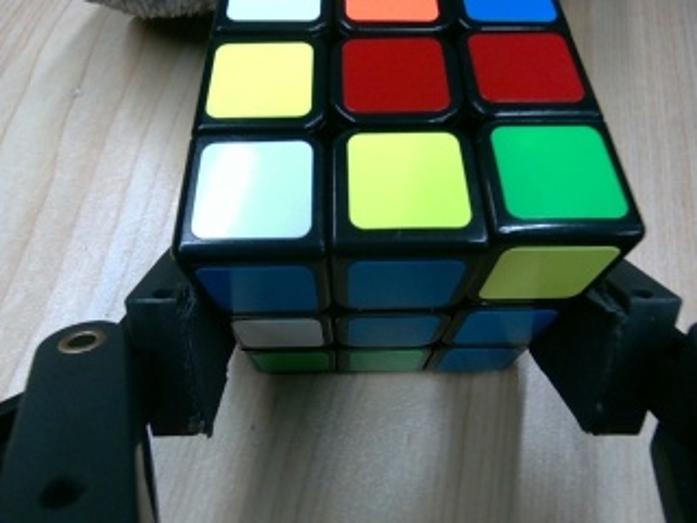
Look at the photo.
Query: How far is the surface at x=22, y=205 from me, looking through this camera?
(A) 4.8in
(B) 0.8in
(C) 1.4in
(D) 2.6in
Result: A
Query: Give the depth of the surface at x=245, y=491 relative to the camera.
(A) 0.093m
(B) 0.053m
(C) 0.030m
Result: A
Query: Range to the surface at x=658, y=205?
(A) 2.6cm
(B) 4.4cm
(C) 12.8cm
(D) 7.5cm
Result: C
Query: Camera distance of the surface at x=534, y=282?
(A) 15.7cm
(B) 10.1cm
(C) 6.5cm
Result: C
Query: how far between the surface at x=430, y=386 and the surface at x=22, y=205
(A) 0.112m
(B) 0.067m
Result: A
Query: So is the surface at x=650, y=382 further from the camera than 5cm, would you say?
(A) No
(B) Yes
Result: B
